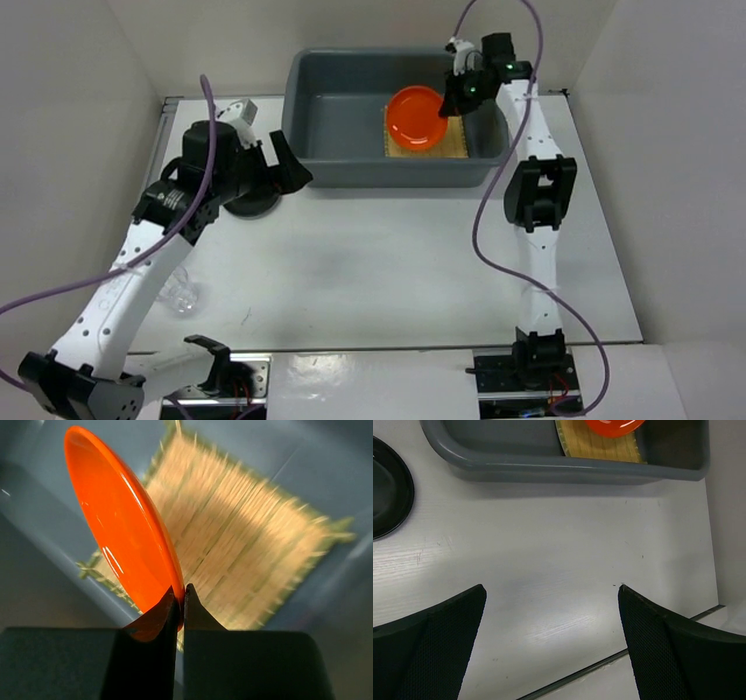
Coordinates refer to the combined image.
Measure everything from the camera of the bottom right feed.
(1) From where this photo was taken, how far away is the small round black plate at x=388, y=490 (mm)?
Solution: 317 mm.
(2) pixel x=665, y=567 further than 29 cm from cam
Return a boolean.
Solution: True
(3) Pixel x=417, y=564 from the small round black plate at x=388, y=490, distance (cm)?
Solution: 11.0 cm.
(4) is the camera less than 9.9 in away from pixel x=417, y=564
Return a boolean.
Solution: False
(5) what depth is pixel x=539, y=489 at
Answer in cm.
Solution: 43.7 cm.
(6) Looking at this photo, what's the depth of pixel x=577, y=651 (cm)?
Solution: 47.1 cm.
